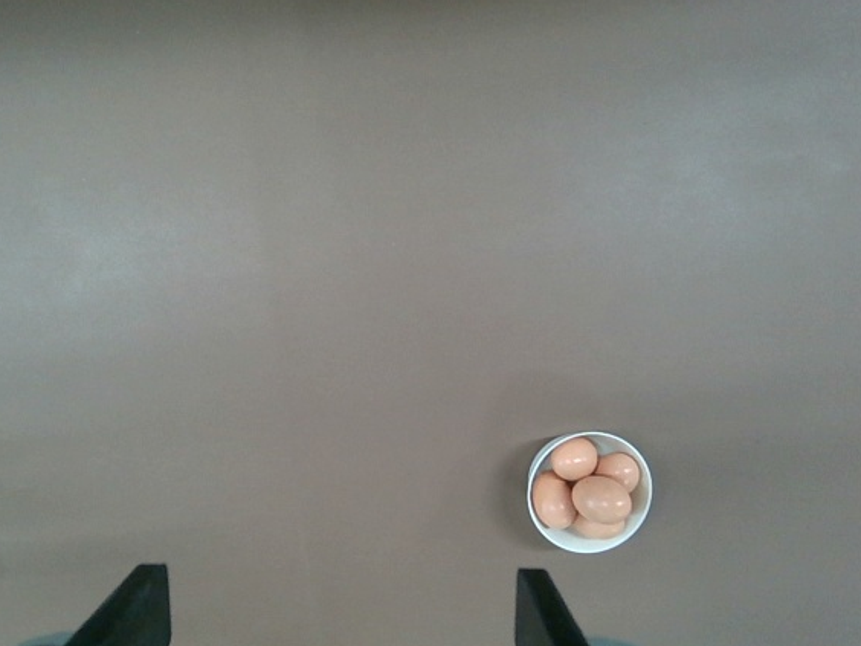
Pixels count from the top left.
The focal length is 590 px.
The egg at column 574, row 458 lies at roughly 55.1 centimetres from the camera.
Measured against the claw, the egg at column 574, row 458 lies right.
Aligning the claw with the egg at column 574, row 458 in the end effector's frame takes 19.0 centimetres to the right and 7.2 centimetres down.
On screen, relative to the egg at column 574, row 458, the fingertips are lower.
